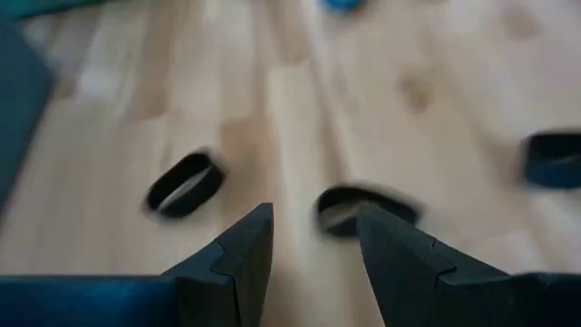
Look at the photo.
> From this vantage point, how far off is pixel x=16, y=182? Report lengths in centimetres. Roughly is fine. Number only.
23
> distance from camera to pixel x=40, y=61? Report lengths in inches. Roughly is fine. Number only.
10
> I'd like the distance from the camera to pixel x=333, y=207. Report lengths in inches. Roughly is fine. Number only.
7
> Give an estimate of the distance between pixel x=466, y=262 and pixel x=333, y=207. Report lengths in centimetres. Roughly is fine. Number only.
12
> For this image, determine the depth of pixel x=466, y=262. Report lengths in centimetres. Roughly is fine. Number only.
6
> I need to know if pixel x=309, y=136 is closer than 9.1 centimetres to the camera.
No.
